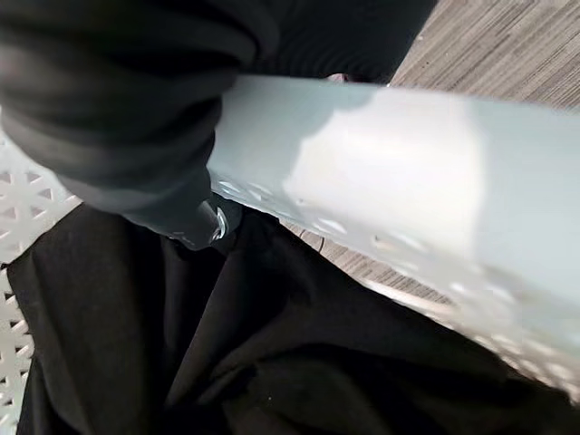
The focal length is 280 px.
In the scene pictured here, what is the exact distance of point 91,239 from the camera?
0.115 m

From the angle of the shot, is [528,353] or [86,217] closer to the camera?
[528,353]

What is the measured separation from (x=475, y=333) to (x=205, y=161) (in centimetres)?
8.7

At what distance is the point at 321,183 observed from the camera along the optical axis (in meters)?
0.067

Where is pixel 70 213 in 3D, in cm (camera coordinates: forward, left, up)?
(12.1, 8.6, 0.7)

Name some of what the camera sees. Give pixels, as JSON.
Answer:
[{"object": "black cloth", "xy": [182, 344]}]

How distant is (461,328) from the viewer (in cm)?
8.0

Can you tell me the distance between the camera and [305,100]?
0.213ft

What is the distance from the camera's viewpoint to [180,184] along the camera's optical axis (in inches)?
3.02

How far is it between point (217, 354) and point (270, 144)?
0.077 meters

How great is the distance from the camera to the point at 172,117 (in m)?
0.061

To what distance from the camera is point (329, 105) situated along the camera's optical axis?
0.063 metres

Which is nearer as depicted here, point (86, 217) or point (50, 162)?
point (50, 162)

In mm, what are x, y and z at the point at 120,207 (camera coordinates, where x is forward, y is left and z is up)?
(76, 41, 6)

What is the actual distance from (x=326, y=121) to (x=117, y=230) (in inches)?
3.59

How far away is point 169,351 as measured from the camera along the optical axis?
0.354 feet
